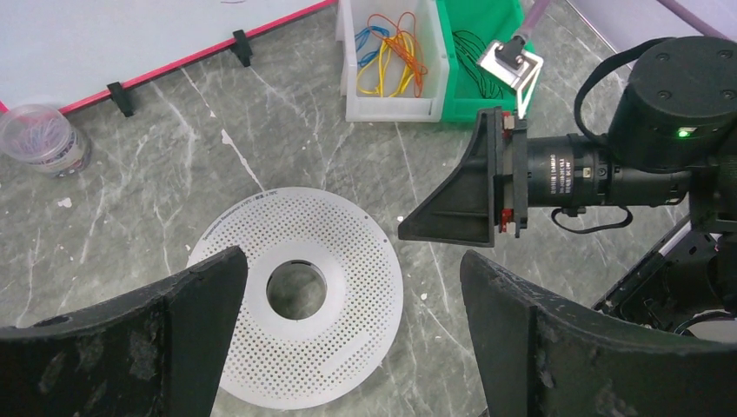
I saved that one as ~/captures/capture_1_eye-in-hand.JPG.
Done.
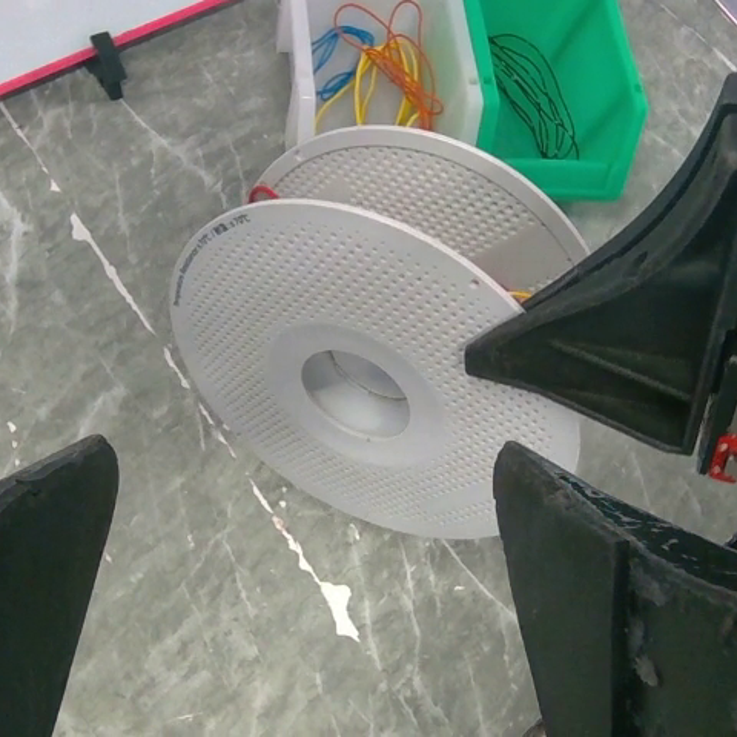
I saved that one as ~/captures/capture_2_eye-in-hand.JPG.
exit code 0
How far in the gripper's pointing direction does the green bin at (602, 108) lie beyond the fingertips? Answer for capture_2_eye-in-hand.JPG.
38 centimetres.
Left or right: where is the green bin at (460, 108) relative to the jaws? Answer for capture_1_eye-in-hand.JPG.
Right.
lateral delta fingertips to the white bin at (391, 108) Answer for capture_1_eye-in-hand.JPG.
Right 3 centimetres.
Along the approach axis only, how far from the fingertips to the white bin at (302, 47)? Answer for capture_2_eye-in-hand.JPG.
34 centimetres.
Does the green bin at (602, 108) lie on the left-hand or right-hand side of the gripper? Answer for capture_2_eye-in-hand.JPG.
Right.
